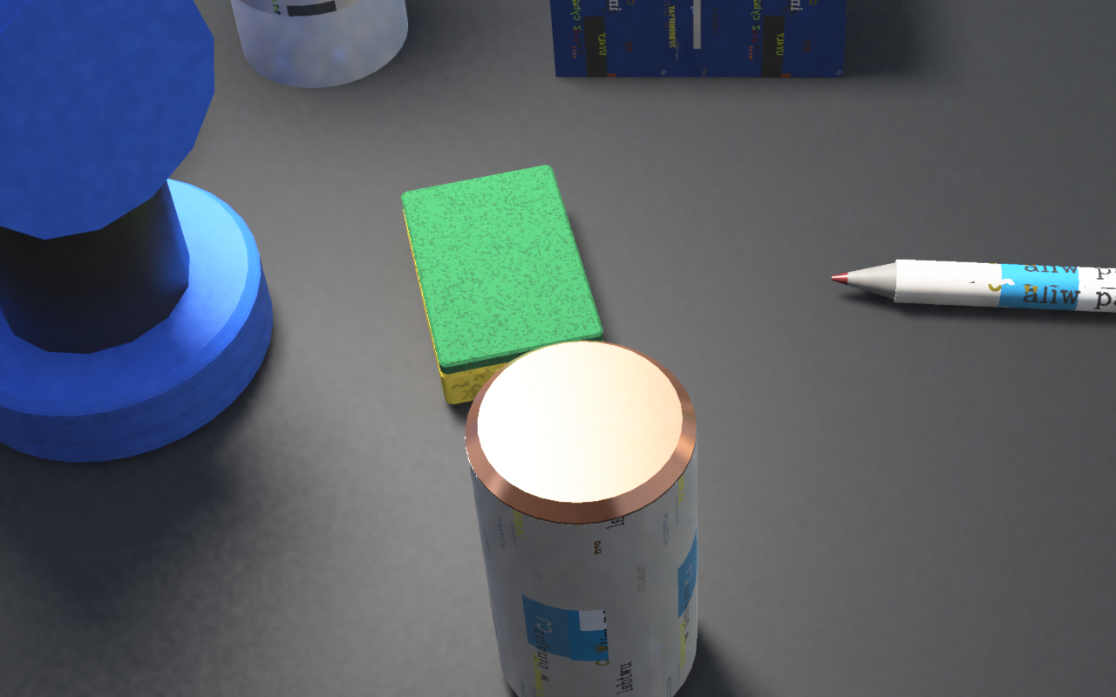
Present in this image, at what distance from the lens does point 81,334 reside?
650 millimetres

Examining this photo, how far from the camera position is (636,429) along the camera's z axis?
20.10 inches

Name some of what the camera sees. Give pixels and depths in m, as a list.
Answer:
- can [588,520]: 0.495 m

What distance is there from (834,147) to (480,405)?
292 mm

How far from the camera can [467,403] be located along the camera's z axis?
2.224 ft

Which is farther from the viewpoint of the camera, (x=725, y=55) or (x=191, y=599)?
(x=725, y=55)

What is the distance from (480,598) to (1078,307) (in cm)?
25.2

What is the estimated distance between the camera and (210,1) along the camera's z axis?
84.5 centimetres

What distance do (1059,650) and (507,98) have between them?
339 millimetres

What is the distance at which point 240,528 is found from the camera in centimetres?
64.6

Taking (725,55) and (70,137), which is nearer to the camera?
(70,137)

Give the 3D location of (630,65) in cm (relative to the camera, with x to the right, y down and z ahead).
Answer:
(3.2, -12.3, 78.7)

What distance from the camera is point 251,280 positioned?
0.680 m

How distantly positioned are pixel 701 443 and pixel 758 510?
0.036 metres

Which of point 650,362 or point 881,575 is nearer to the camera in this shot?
point 650,362

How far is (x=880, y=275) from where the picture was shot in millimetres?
690

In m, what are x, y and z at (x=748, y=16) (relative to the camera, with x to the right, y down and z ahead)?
(0.080, -0.140, 0.762)

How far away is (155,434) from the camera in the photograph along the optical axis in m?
0.662
